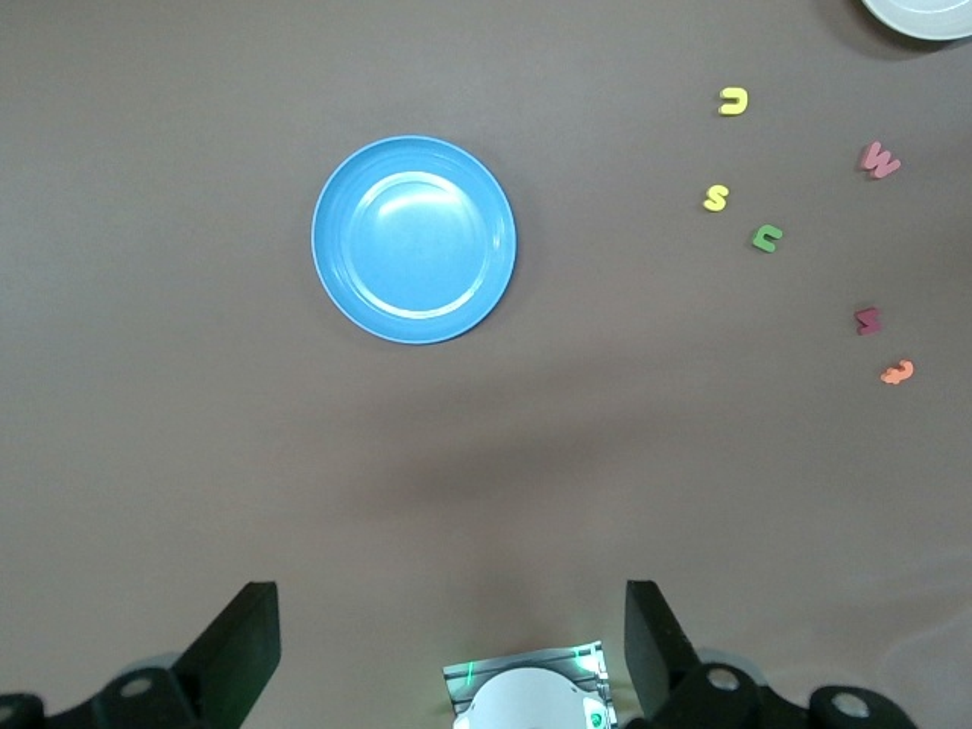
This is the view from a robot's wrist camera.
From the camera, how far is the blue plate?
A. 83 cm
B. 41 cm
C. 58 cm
C.
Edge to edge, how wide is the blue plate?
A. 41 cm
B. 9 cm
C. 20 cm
C.
